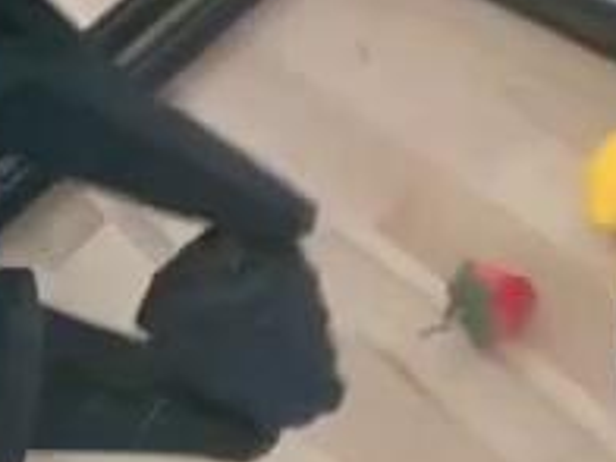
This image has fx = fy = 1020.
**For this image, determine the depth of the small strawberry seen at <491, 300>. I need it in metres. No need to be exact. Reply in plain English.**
Approximately 0.46 m.

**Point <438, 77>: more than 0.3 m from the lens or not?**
Yep.

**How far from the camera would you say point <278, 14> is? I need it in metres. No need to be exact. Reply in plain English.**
Looks like 0.65 m.

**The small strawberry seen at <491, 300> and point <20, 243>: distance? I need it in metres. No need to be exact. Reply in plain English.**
approx 0.31 m

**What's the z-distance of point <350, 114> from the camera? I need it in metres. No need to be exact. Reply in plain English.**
That's 0.58 m.

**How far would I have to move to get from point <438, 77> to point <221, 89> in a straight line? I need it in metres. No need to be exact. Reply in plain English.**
Around 0.14 m.

